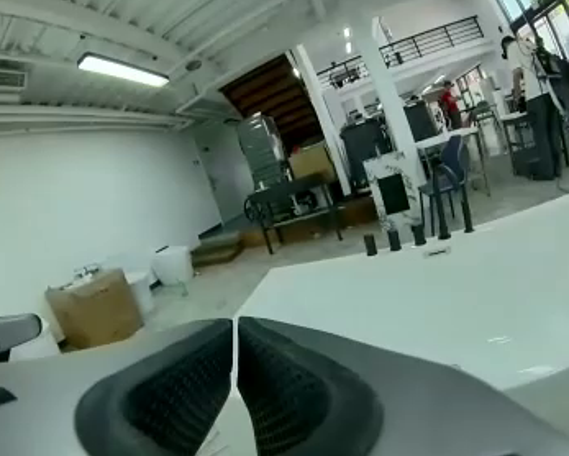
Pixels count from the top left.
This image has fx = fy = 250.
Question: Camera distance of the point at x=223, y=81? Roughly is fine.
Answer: Somewhere near 128 in.

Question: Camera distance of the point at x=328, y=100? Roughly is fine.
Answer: Somewhere near 164 in.

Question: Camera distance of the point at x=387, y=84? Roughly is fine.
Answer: Somewhere near 108 in.

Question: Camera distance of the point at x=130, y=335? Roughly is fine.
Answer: Somewhere near 80 in.

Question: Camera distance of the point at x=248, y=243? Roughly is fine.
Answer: Somewhere near 156 in.

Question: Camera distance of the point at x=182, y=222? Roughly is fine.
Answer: Somewhere near 162 in.

